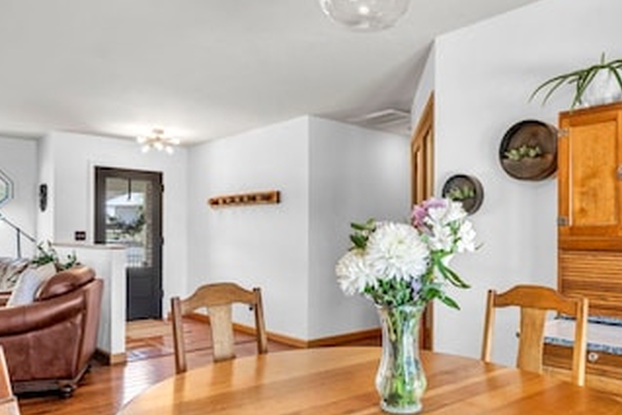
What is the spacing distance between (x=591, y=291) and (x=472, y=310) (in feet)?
3.04

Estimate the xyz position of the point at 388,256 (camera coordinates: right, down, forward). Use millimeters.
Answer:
(177, 111, 1143)

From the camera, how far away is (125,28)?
11.2 ft

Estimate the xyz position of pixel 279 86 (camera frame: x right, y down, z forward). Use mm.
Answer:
(-240, -1008, 4570)

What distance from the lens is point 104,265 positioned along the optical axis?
4.90 metres

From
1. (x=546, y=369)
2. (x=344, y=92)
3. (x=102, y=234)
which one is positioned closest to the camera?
(x=546, y=369)

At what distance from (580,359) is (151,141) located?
5643mm

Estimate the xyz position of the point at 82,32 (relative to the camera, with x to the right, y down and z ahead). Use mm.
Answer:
(-1404, -1081, 3493)

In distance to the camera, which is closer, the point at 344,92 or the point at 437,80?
the point at 437,80

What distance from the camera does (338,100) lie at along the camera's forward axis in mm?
4954

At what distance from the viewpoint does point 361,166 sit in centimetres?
607

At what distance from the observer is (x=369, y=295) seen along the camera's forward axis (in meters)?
1.20

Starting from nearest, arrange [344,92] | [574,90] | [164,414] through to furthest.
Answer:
[164,414] → [574,90] → [344,92]

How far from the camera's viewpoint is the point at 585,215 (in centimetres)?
220

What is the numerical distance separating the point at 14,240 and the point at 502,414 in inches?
288

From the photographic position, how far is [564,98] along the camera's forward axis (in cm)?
268

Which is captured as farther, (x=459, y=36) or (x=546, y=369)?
(x=459, y=36)

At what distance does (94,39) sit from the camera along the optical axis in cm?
362

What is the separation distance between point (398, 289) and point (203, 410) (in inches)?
22.1

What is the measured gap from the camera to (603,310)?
2.19m

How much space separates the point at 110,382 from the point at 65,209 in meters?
3.15

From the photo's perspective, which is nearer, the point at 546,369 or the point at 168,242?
the point at 546,369

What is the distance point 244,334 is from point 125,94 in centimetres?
290
